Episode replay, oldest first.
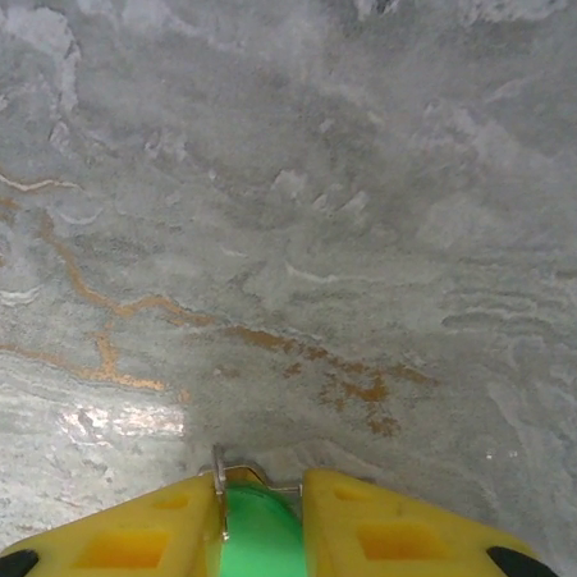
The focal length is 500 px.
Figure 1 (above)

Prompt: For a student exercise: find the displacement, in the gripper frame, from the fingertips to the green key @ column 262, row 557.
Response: 0 mm left, 15 mm down, 1 mm back

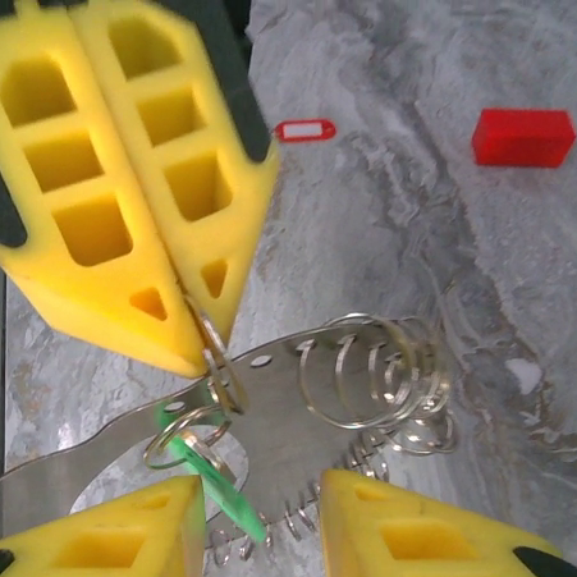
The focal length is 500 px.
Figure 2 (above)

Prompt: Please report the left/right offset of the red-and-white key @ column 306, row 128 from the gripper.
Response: 40 mm right

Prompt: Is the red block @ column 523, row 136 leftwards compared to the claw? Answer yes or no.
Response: No

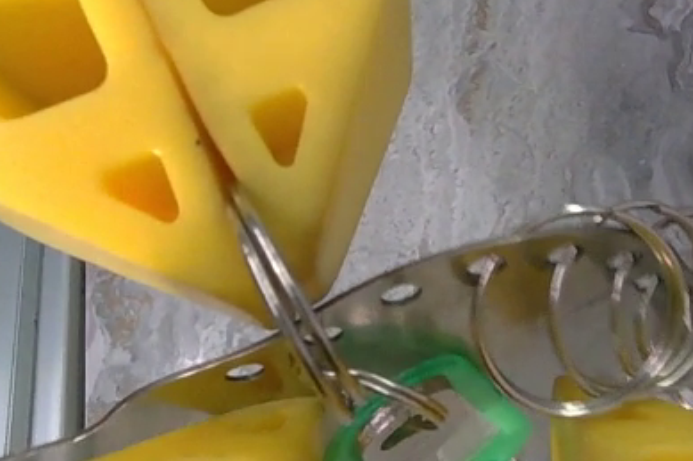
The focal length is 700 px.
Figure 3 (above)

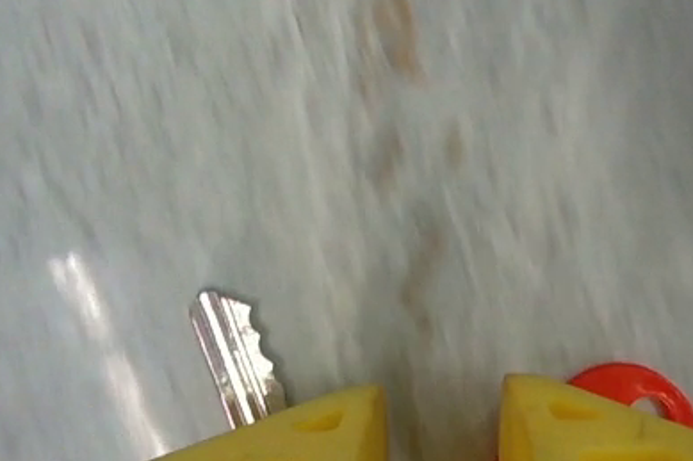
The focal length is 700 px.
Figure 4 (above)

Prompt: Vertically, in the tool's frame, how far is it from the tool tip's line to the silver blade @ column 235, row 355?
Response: 6 mm up

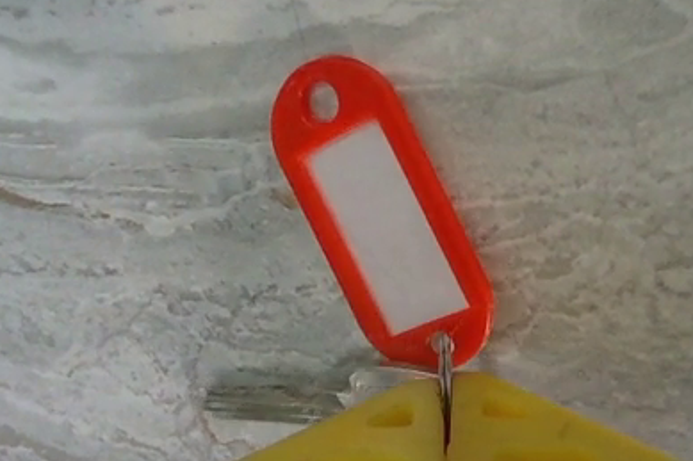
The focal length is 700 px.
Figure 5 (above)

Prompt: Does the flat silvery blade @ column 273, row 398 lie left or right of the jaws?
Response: Left

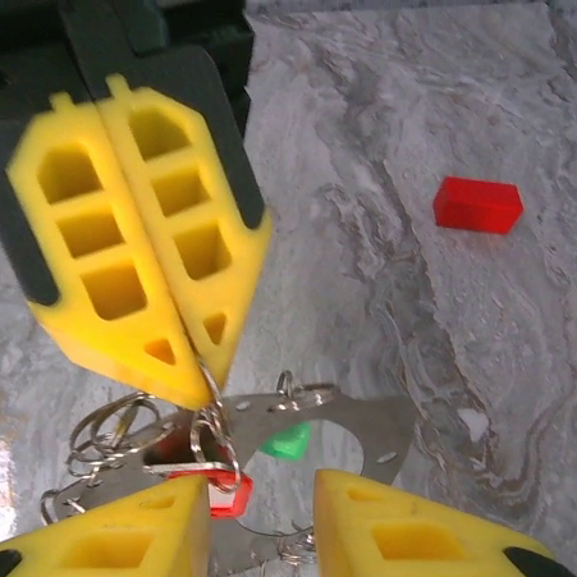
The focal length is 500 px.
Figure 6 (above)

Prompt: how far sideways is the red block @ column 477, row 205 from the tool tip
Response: 172 mm right

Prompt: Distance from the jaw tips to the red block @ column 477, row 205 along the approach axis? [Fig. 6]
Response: 315 mm

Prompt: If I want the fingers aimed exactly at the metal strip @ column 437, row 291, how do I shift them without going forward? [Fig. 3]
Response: 1 mm left, 17 mm up

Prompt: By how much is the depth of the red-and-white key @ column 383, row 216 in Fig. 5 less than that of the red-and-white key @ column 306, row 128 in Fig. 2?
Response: 303 mm

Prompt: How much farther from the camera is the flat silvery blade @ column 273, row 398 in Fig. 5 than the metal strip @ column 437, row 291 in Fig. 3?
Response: 32 mm

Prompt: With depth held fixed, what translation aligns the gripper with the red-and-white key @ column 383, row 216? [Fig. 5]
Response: 9 mm left, 20 mm up

